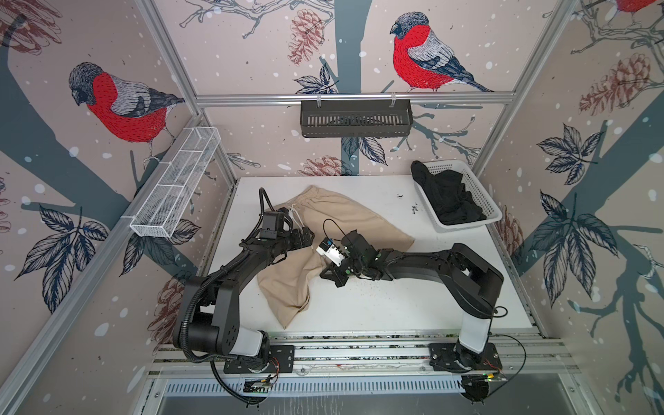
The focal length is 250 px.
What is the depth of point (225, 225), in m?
1.064
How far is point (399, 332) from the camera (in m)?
0.809
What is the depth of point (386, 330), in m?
0.810
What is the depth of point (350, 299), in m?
0.860
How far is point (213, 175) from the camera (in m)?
1.119
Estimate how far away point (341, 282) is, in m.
0.762
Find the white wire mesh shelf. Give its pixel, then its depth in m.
(180, 168), 0.827 m
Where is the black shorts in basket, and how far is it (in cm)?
(446, 191), 110.0 cm
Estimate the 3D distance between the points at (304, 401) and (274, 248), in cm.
42.4
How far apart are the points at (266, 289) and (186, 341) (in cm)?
47.6
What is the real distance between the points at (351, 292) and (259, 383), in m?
0.373
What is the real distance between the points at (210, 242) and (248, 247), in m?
0.540
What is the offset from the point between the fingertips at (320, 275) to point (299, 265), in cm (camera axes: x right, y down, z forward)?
-8.3, -1.6, 7.2
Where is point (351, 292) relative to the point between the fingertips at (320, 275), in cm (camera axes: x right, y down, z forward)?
10.6, 6.8, 3.1
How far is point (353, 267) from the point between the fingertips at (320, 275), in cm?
14.7
